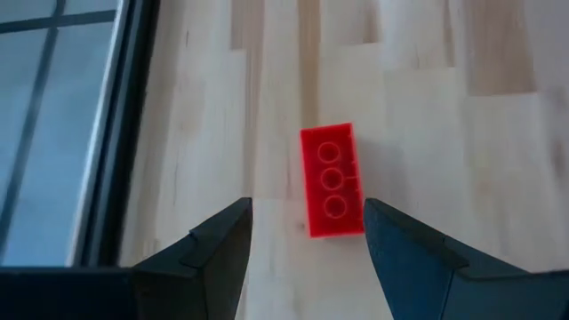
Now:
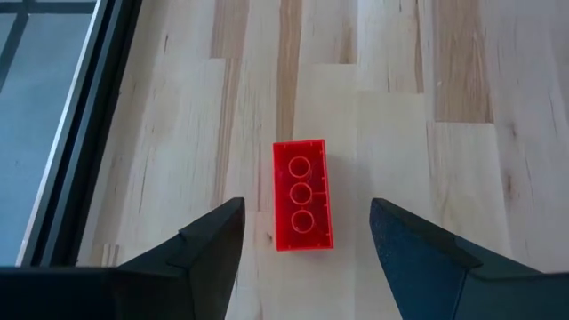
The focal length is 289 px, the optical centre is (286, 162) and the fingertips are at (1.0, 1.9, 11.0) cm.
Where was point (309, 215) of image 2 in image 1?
[341, 200]
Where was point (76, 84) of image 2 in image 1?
[105, 89]
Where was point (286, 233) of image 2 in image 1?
[319, 219]
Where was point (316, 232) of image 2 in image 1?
[350, 217]
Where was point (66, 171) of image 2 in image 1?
[103, 173]
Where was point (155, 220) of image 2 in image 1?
[189, 213]
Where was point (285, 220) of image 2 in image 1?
[317, 206]
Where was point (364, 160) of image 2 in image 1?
[395, 141]
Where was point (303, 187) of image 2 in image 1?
[334, 172]
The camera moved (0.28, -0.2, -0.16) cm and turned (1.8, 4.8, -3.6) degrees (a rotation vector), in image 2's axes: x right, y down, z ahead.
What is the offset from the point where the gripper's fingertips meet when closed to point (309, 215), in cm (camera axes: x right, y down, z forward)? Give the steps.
Same point in image 1: (341, 200)
Lens distortion: small
Corrected for the turn = (341, 200) rotated by (-1.8, -4.8, 3.6) degrees = (314, 211)
Shift in x = 314 - 309 = 5 px, too small to triangulate
Depth by eye ≈ 16.6 cm
Right of the camera = (x - centre x) * depth / focal length = (309 - 286) * 16.6 / 289 = 1.3 cm
Down from the camera = (y - centre y) * depth / focal length = (215 - 162) * 16.6 / 289 = 3.0 cm
Offset = (right, down, depth) - fingertips = (1.3, 3.0, 16.6) - (1.0, 1.9, 11.0) = (0.3, 1.1, 5.6) cm
Between the fingers? no
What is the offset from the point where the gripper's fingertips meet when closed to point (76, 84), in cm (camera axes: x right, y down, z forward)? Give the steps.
Same point in image 1: (105, 89)
Lens distortion: small
Corrected for the turn = (105, 89) rotated by (-1.8, -4.8, 3.6) degrees = (76, 82)
Shift in y = 82 - 84 = -2 px, too small to triangulate
Depth by eye ≈ 22.1 cm
Right of the camera ≈ -16.3 cm
Down from the camera ≈ -6.1 cm
Offset = (right, down, depth) - fingertips = (-16.3, -6.1, 22.1) - (1.0, 1.9, 11.0) = (-17.3, -8.0, 11.1) cm
Between the fingers? no
